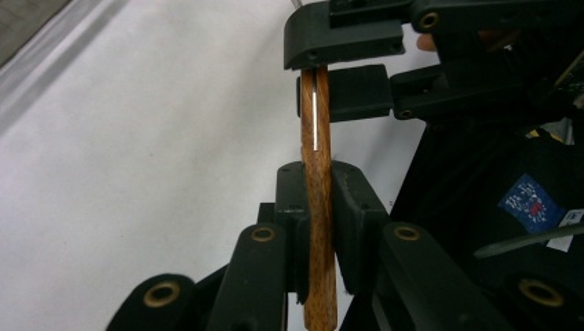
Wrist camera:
### Quick one: how much further out is pixel [522, 171] than pixel [299, 221], in cm? Return JSON.
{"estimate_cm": 16.9}

### ok so the wooden handle @ [317, 207] and pixel [416, 163], which one is further away from the camera in this shot
Return JSON.
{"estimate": "pixel [416, 163]"}

### Compare pixel [372, 157] with pixel [485, 53]: which one is closer to the camera? Return JSON.
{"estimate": "pixel [485, 53]"}

### Please verify whether the lens is less than 30 cm from pixel [216, 79]. Return JSON.
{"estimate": true}

